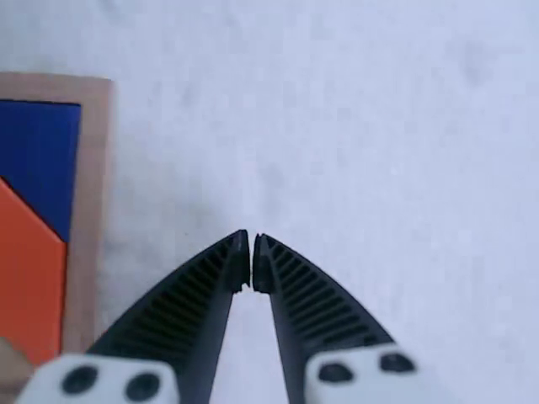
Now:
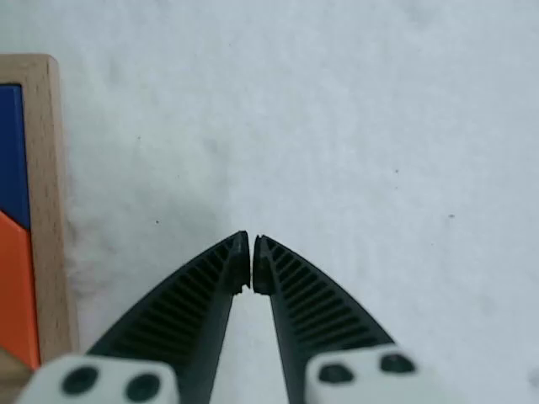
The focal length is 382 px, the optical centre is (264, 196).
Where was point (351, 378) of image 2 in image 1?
on the gripper
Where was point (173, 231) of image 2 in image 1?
hidden
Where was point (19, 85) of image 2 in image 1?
[79, 105]
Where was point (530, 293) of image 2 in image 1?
out of view
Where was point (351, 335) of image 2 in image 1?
on the gripper
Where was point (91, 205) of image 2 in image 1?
[127, 221]
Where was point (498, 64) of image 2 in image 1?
out of view
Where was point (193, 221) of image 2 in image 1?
hidden
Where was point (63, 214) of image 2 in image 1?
[101, 226]
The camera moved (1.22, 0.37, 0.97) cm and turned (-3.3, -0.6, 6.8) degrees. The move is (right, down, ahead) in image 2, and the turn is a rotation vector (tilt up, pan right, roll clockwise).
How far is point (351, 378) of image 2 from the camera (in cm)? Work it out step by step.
Match in image 1: it moves with the camera, so can't triangulate
Depth by eye ≈ 7.4 cm
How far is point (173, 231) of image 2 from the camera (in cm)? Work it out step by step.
Match in image 1: hidden, so can't triangulate
Depth by eye ≈ 14.0 cm
